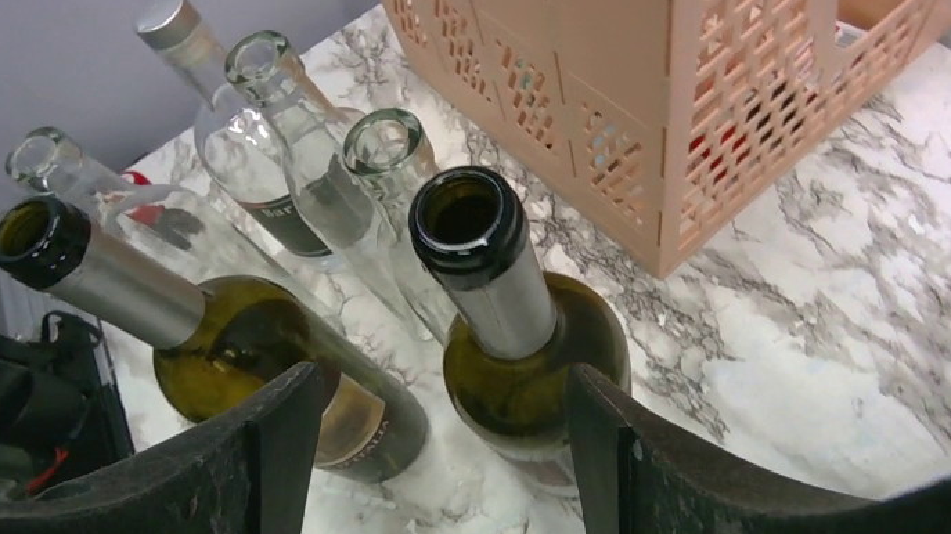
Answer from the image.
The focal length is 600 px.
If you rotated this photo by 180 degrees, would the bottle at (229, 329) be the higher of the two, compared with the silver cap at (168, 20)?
Yes
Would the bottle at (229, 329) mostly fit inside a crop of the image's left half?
Yes
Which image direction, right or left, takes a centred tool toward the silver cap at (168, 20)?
Left
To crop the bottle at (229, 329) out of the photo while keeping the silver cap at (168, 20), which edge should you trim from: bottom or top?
Bottom
